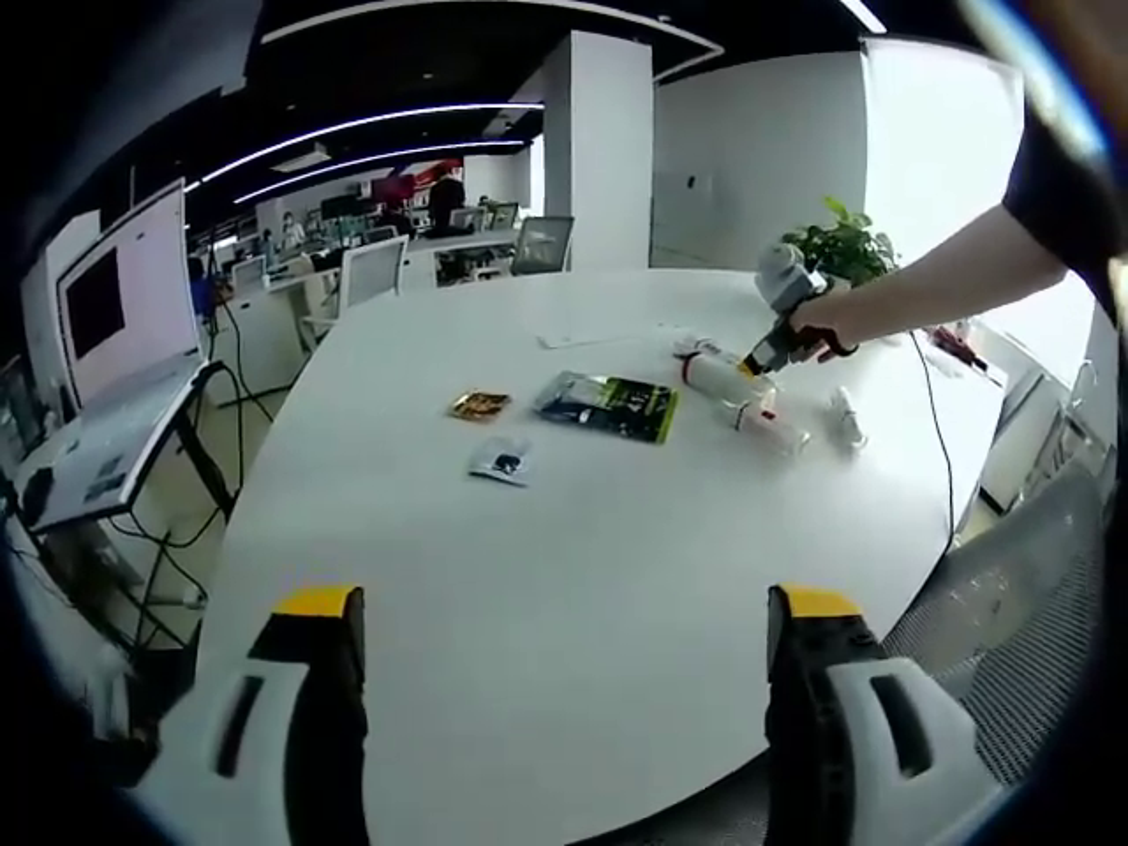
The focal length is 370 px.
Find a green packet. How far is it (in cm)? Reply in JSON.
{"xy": [631, 409], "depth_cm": 42.5}
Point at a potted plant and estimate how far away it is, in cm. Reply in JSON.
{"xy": [843, 251], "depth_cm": 72.9}
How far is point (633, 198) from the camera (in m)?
2.639
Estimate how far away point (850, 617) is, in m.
0.071
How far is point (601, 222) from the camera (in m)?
2.676
